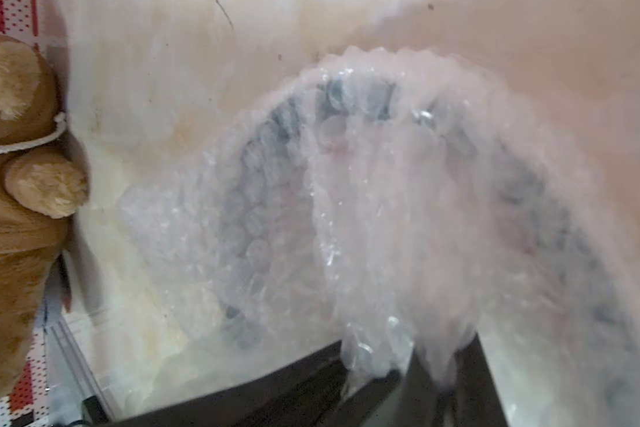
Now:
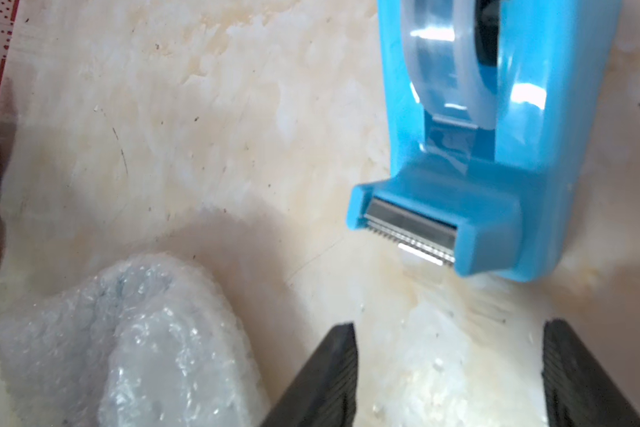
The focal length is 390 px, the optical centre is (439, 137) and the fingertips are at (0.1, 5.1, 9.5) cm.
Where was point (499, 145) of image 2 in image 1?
out of view
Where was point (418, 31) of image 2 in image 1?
out of view
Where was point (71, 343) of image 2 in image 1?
[222, 208]
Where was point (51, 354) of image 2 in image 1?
[199, 224]
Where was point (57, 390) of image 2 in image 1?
[218, 270]
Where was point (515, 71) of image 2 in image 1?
out of view
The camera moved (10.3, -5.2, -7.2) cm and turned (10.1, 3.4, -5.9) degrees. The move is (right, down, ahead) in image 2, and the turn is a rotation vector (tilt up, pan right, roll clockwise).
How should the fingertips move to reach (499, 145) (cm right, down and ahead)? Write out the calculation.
Match in image 1: out of view, so can't triangulate
Depth: about 9.3 cm
Right of the camera = (x - centre x) * depth / focal length = (499 - 439) * 9.3 / 390 = 1.4 cm
Down from the camera = (y - centre y) * depth / focal length = (145 - 137) * 9.3 / 390 = 0.2 cm
From the fingertips = (right, down, depth) - fingertips = (1.4, 0.2, 9.3) - (0.1, 5.1, 9.5) = (1.3, -4.9, -0.2) cm
Would the fingertips close on that exact spot? no
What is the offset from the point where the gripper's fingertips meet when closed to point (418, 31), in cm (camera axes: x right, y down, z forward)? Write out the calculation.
Match in image 1: out of view, so can't triangulate
Depth: about 8.7 cm
Right of the camera: about -0.5 cm
Down from the camera: about -2.2 cm
From the fingertips = (right, down, depth) - fingertips = (-0.5, -2.2, 8.7) - (0.1, 5.1, 9.5) = (-0.6, -7.3, -0.8) cm
Would the fingertips close on that exact spot? no
